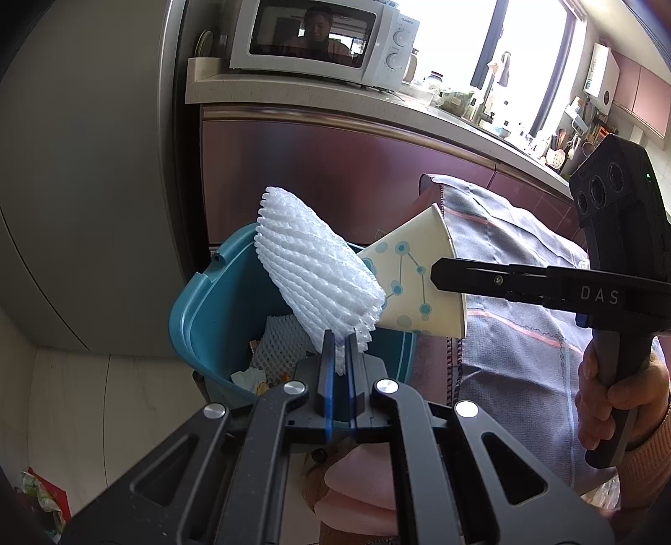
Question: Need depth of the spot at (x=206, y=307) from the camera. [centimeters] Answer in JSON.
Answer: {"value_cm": 21.1}

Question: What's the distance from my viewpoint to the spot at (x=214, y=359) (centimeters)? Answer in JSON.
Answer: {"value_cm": 23.6}

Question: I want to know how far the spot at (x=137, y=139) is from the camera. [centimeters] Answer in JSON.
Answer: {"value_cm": 26.2}

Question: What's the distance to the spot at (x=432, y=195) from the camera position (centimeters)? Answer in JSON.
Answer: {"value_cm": 32.5}

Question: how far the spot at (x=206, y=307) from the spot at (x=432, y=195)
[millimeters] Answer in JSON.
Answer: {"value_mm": 304}

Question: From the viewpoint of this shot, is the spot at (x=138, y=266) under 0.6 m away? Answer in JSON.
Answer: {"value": true}

